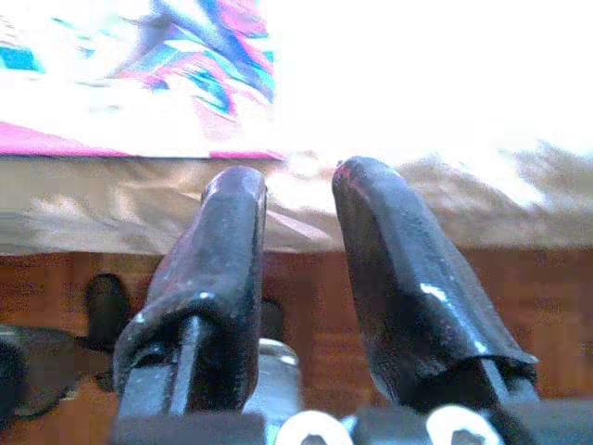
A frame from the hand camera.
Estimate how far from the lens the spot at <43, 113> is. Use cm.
23.5 centimeters

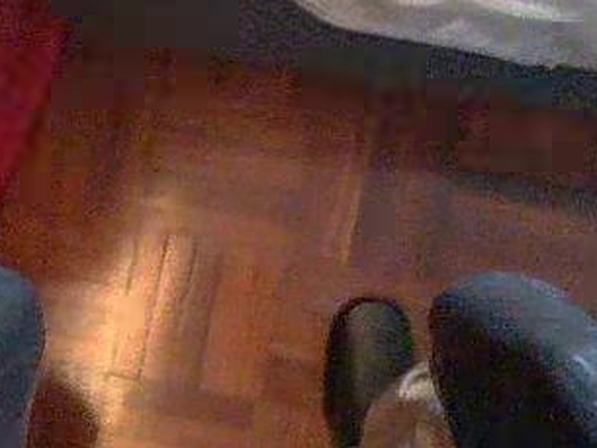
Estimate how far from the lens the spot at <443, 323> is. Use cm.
10.4 centimeters

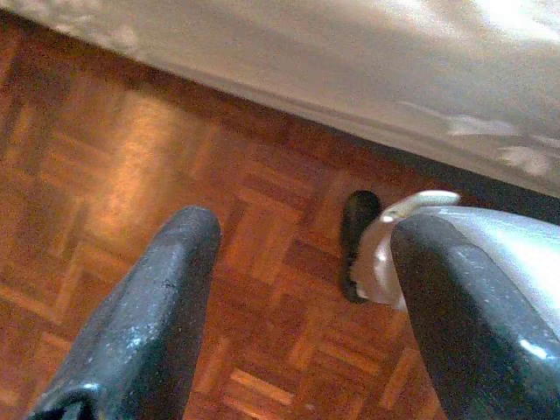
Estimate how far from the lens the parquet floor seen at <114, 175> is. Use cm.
67.7 centimeters

